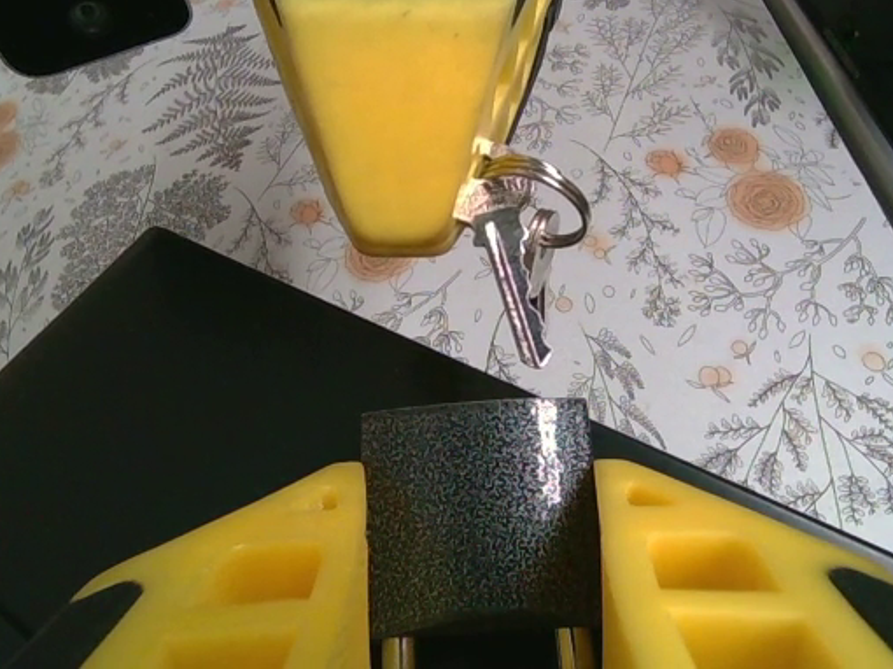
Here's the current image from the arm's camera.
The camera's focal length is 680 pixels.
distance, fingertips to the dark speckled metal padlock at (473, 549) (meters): 0.01
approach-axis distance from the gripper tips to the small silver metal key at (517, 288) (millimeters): 23
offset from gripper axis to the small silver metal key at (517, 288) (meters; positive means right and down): (0.01, -0.02)
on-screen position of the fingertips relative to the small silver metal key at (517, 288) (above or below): below
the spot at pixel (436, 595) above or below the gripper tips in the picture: below
